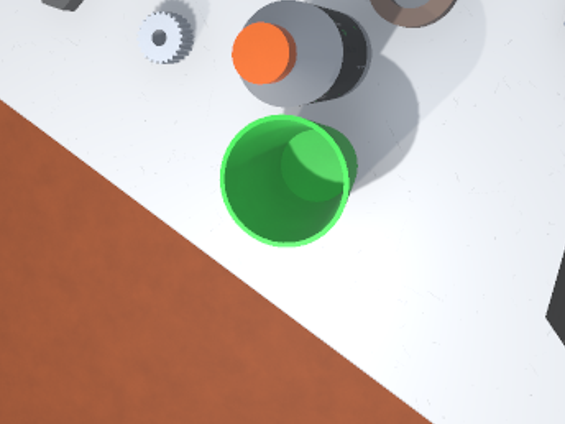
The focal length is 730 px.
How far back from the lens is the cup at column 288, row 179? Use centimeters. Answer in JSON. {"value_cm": 50.9}
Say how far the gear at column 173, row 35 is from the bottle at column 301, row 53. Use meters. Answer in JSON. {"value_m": 0.154}
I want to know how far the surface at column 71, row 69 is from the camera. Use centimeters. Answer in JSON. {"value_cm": 55.0}
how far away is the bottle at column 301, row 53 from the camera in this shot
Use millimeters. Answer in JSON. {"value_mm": 376}
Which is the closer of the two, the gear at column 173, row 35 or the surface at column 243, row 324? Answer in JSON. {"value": "gear at column 173, row 35"}
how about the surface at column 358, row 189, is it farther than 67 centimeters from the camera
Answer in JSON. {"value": false}
